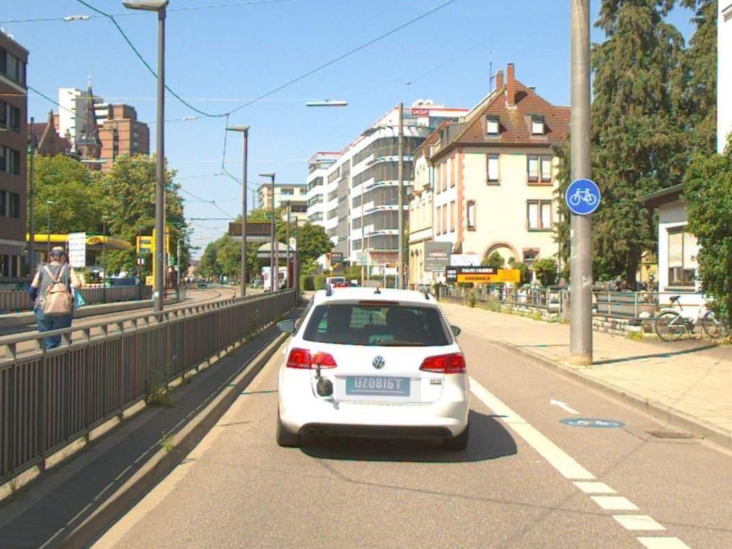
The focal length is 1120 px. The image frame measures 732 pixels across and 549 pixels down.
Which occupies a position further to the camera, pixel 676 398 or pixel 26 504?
pixel 676 398

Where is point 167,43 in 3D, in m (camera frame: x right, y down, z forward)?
(-2.58, -2.87, 14.58)

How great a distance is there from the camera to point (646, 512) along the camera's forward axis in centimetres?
780

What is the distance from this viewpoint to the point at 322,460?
10031 mm

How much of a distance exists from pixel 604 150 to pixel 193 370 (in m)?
32.4

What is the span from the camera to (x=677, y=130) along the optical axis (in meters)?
46.6

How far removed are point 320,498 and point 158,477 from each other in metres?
1.30

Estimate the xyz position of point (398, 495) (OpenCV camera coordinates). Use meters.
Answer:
(0.25, 1.58, 8.40)

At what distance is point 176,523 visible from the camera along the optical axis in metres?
7.29

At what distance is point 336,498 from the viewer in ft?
26.3

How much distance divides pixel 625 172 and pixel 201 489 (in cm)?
4100

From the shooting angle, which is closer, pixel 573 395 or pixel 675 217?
pixel 573 395

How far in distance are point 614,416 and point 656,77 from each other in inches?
1384

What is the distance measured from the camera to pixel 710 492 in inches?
328

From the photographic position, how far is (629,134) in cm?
4443

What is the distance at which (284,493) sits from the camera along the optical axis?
8534 millimetres

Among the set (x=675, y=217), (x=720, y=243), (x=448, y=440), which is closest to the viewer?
(x=448, y=440)

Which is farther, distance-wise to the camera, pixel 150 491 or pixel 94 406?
pixel 94 406

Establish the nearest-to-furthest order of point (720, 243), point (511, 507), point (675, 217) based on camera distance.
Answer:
point (511, 507), point (720, 243), point (675, 217)

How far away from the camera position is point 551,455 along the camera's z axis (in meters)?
10.5

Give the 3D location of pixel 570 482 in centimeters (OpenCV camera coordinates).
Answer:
(166, 161, 908)

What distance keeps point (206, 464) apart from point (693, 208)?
18.9m

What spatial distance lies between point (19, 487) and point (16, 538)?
3.36 feet
